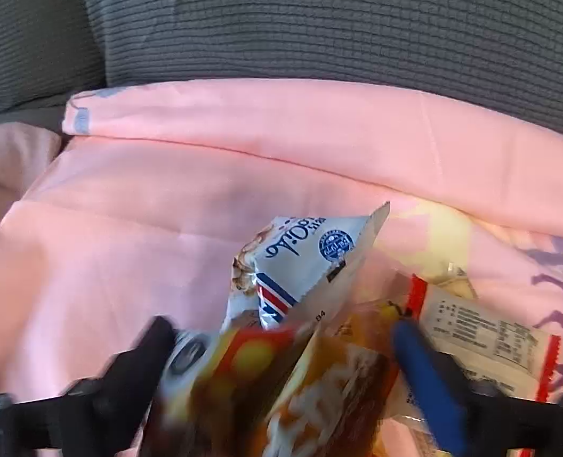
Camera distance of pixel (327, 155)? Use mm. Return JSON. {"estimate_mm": 195}
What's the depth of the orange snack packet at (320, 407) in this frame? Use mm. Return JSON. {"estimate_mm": 74}
